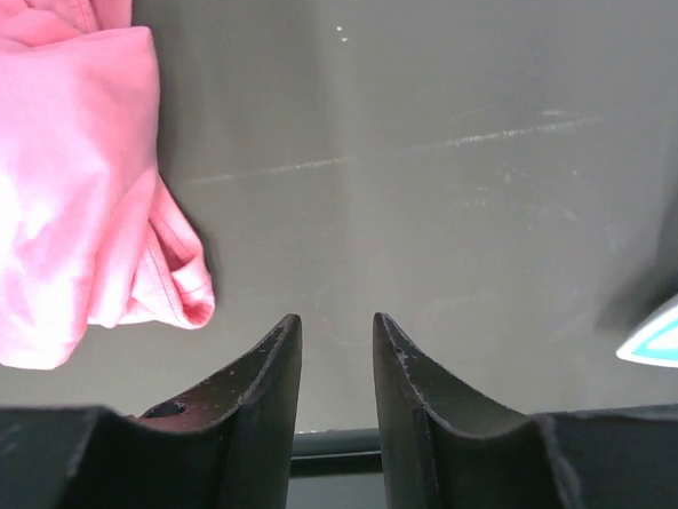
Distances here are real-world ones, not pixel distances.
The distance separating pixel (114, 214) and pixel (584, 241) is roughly 0.25 m.
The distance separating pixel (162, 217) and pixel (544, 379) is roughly 0.25 m.
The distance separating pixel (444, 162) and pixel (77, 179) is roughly 0.17 m.
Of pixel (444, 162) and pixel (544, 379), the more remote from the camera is pixel (544, 379).
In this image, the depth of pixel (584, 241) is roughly 0.24 m.
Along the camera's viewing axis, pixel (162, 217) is 0.25 m out.
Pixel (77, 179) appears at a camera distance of 0.20 m.
